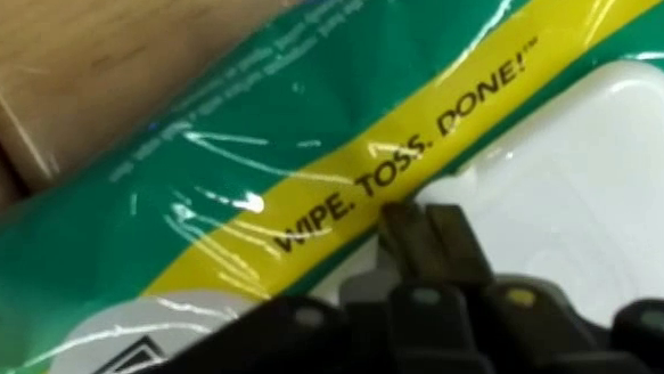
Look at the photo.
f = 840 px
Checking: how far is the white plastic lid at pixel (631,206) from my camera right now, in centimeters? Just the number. 17.7
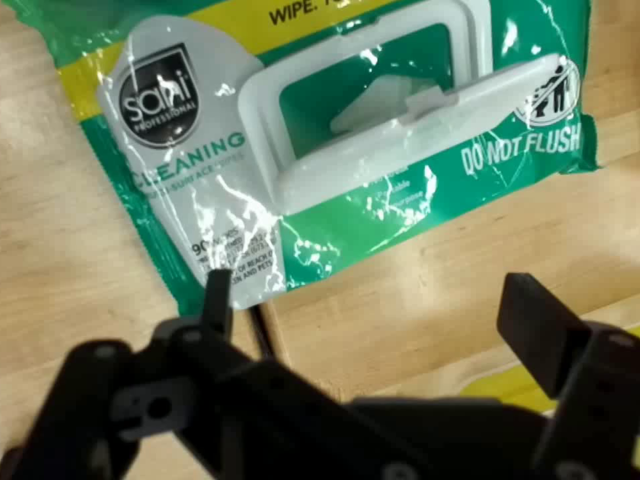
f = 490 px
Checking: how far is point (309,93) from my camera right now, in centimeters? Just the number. 19.9
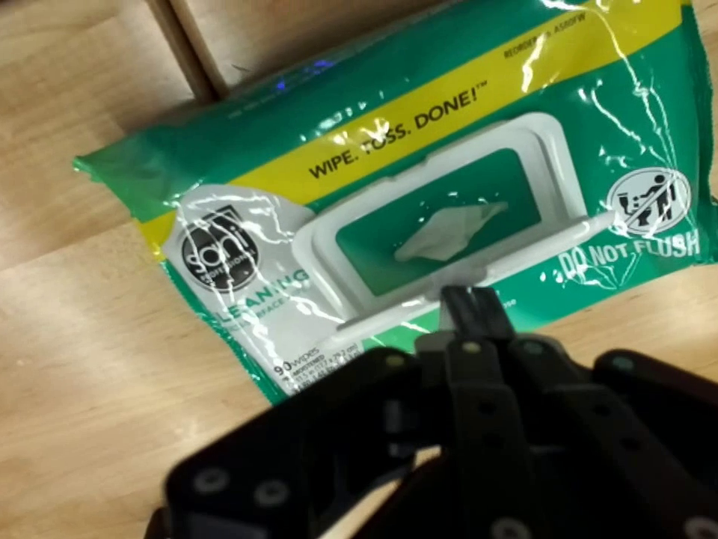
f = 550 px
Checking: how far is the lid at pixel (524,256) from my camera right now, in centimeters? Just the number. 20.5
